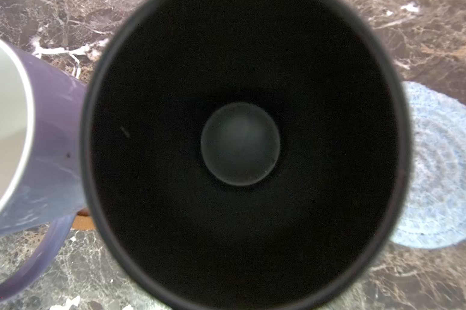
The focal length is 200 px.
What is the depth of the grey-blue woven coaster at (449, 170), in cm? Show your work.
True size ≈ 9.6 cm
Edge pixels: (444, 247), (455, 99)
Apparent size = √((455 − 444)² + (247 − 99)²) = 148 px
Depth = focal length × true size ÷ apparent size = 200 × 9.6 ÷ 148 = 13.0 cm
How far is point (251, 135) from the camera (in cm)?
14.3
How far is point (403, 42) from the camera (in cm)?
15.9
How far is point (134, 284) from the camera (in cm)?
16.1
